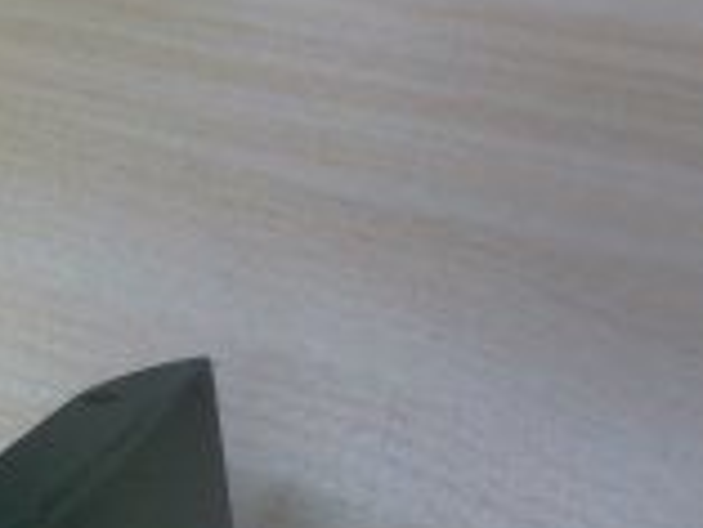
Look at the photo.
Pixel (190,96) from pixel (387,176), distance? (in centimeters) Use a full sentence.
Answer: In the real scene, pixel (190,96) and pixel (387,176) are separated by 3.0cm, point to point.
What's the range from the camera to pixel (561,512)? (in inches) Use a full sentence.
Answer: The camera is separated from pixel (561,512) by 3.8in.
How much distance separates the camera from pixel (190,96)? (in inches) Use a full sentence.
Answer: Relative to the camera, pixel (190,96) sits at a depth of 5.4in.
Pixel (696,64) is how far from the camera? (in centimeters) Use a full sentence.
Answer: Seen from the camera, pixel (696,64) lies at a depth of 12.6cm.
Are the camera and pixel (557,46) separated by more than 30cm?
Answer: Nope
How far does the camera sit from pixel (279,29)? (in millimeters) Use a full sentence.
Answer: Measured from the camera, pixel (279,29) is 142mm away.
